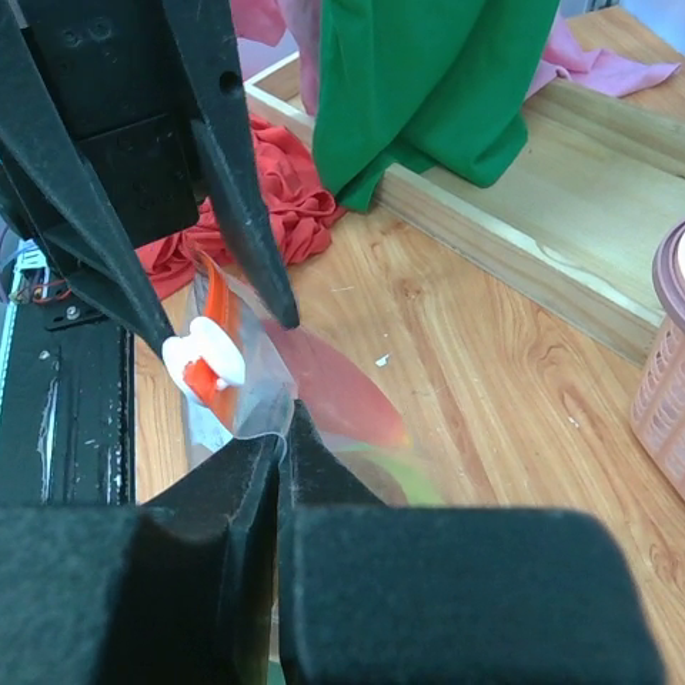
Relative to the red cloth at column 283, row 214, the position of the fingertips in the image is lower.
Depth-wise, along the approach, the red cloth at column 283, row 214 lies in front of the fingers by 37 cm.
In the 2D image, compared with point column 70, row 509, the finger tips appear higher.
